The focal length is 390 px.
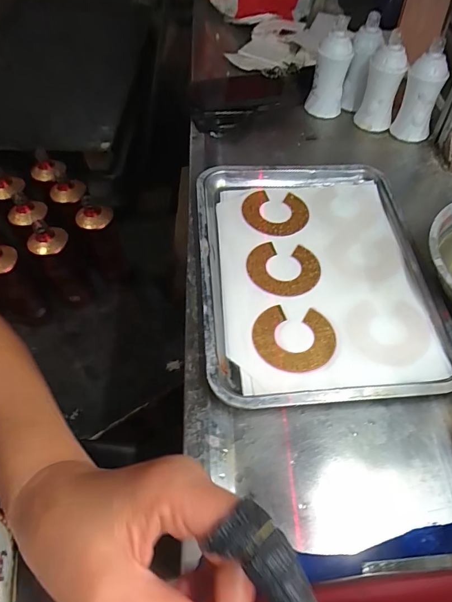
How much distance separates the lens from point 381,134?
660 millimetres

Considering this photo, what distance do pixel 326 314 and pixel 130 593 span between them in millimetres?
326

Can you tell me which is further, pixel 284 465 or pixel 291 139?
pixel 291 139

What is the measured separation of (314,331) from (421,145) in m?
0.419

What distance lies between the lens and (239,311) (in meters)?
0.413

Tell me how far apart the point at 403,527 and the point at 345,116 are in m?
0.637

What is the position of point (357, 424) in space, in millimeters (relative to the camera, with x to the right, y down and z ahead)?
(124, 116, 337)

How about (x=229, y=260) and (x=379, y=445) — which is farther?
(x=229, y=260)

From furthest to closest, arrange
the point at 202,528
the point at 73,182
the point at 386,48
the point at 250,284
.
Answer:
the point at 73,182, the point at 386,48, the point at 250,284, the point at 202,528

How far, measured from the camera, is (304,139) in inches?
25.97

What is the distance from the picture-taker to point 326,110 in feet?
2.245

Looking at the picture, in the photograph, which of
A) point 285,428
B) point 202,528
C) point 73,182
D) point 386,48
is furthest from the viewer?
point 73,182

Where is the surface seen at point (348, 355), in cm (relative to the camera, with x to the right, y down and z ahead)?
(12.4, 5.7, 37.5)

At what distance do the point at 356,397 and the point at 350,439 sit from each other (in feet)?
0.127

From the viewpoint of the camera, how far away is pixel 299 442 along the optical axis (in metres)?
0.327

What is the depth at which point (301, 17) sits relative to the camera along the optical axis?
939 millimetres

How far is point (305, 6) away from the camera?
0.922 m

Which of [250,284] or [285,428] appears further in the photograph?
[250,284]

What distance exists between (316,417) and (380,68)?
544 millimetres

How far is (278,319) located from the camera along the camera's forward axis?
0.408 metres

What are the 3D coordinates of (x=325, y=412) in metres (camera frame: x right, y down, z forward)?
(0.094, 0.106, 0.343)

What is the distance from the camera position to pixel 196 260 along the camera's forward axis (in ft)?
1.494

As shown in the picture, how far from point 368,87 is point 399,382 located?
0.496m
